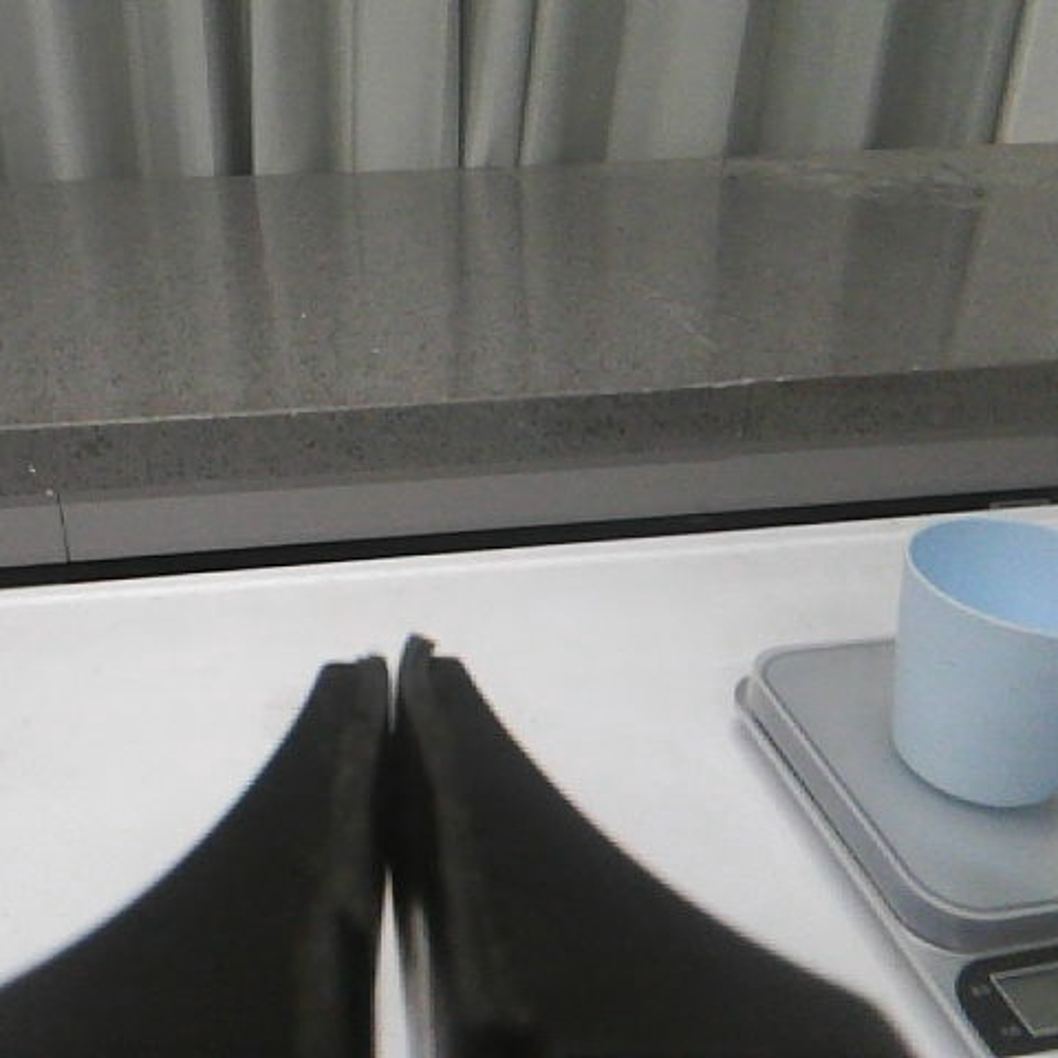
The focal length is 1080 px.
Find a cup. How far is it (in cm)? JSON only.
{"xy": [992, 684], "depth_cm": 35.2}
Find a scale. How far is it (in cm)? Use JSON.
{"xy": [984, 891], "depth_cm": 35.1}
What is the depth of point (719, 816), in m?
0.43
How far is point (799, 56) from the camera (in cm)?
116.3
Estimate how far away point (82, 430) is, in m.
0.55
